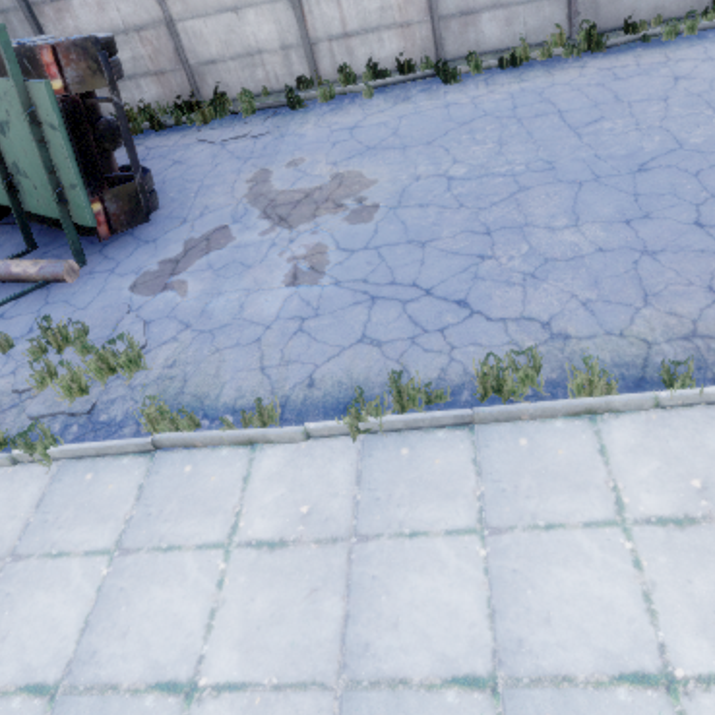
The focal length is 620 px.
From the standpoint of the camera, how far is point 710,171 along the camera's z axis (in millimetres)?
7505

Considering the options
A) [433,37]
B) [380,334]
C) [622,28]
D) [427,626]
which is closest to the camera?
[427,626]

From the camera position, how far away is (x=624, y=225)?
7080 mm

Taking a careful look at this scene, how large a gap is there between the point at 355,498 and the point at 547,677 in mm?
1854

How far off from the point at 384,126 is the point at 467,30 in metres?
3.51

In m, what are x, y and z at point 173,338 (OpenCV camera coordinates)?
(-2.16, -0.27, 7.39)

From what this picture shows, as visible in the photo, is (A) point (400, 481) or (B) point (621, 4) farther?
(B) point (621, 4)

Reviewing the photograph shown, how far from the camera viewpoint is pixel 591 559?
4.48 m

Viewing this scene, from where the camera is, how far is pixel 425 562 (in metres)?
4.74

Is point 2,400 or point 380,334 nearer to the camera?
point 380,334

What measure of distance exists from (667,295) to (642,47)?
7.43 metres

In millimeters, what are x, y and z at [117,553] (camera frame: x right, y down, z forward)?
(-1964, 1556, 5407)

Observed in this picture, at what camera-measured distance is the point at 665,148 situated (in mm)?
8128

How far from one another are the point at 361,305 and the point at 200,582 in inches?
130

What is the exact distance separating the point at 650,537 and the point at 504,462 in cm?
116

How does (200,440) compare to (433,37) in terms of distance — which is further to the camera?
(433,37)

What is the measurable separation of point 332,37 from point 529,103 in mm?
4803

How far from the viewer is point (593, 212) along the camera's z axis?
292 inches

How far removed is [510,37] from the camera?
1206 cm

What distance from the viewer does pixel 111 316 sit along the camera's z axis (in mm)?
7935

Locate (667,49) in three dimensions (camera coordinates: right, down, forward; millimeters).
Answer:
(5698, -5664, 10579)

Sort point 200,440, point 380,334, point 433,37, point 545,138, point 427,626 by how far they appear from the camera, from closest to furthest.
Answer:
point 427,626 → point 200,440 → point 380,334 → point 545,138 → point 433,37

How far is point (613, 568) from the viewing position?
14.5ft
